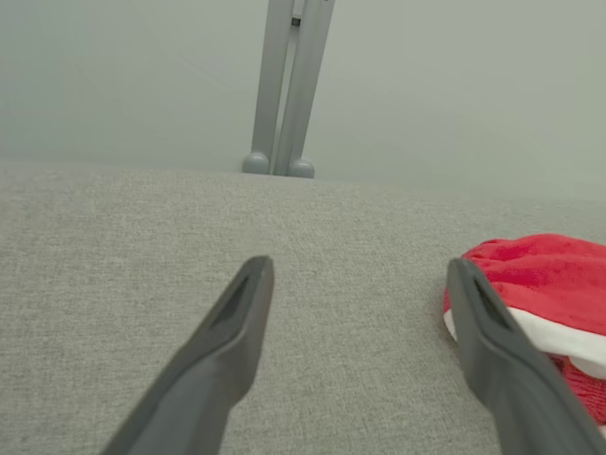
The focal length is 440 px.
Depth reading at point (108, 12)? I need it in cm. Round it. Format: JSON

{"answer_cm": 54}

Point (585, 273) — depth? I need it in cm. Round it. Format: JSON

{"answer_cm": 21}

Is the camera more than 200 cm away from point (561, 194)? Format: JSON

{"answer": false}

